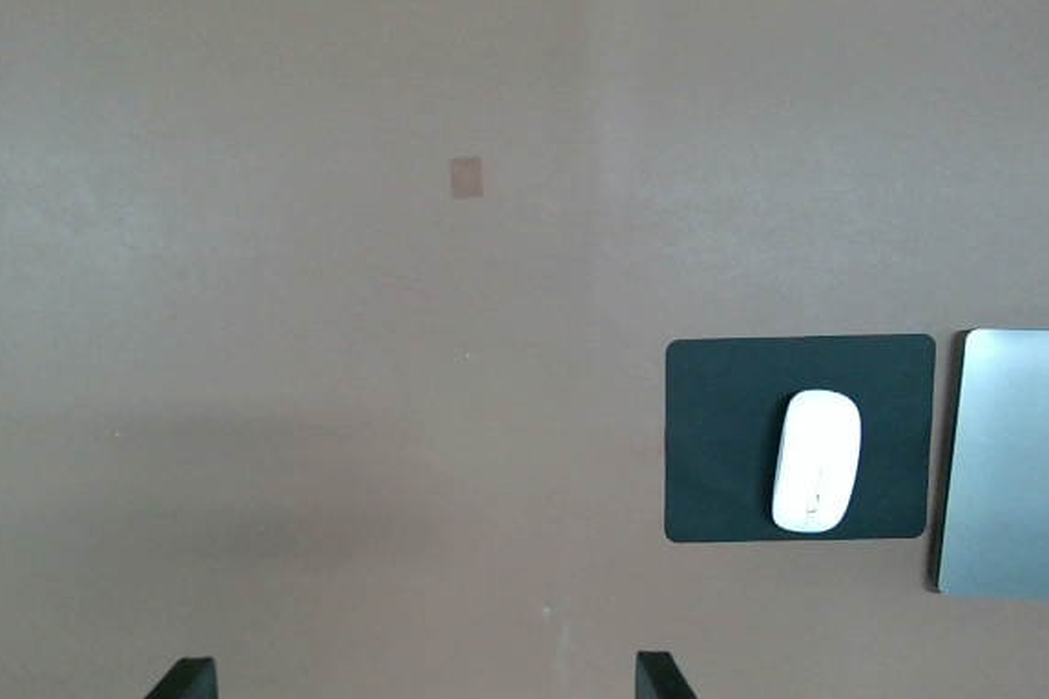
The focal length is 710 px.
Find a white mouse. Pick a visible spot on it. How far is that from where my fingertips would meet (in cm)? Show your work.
Where the fingertips would meet: at (430, 667), depth: about 16.4 cm
White mouse: at (823, 424), depth: about 53.4 cm
Forward = object depth - fingertip depth = 53.4 - 16.4 = 37.0 cm
Right of the fingertips: about 27.5 cm
Down from the fingertips: about -4.4 cm
Straight-line distance = sqrt(forward^2 + right^2 + down^2) = sqrt(37.0^2 + 27.5^2 + (-4.4)^2) = 46.3 cm
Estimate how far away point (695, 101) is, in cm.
52.7
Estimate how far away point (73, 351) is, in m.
0.566
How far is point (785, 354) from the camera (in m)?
0.548
